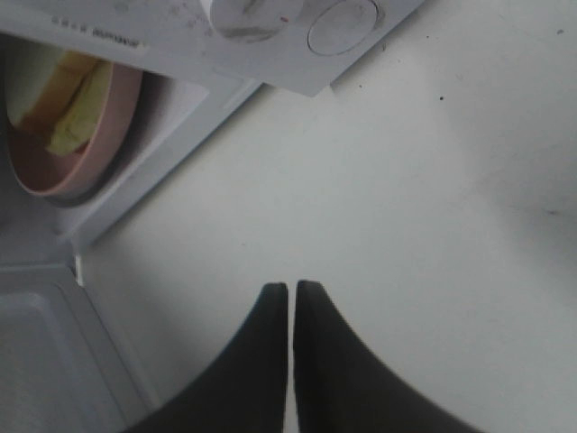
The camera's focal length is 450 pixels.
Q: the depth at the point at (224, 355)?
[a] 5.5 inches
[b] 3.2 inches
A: b
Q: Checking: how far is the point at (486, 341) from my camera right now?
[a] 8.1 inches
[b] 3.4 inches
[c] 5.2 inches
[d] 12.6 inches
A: a
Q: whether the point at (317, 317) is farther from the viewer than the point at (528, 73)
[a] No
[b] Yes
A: a
